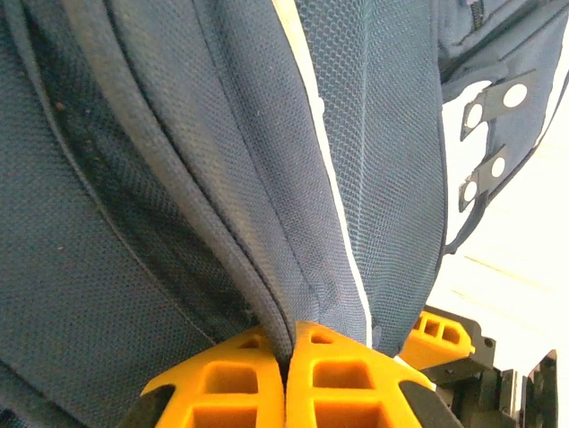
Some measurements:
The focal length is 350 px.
Input: Range to the point at x=478, y=330?
Output: 22.1 cm
Input: Please give distance of the point at x=532, y=339 from the point at x=301, y=327.
Output: 71.0 cm
Input: What depth does the camera see the point at x=251, y=361 at?
Output: 7.2 cm
